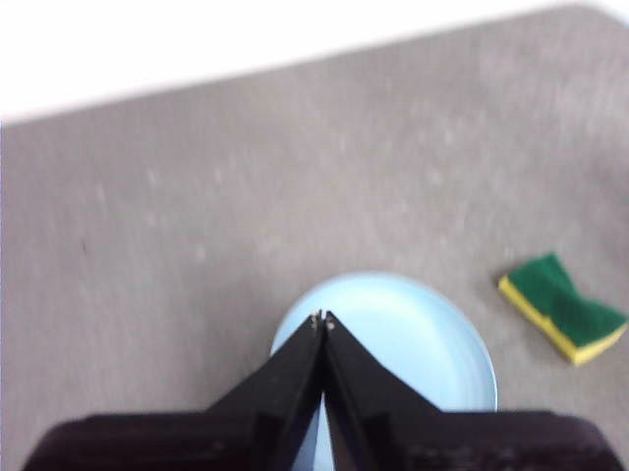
> how far is the spot at pixel (360, 52) from the plate at pixel (413, 343) in real life
(in centimetres) Just the number. If something is missing from the image, reply "can't see it".
58.3
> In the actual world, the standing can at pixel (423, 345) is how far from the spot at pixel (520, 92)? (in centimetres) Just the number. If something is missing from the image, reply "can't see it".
can't see it
> Does the photo show a sponge? True or false?
true
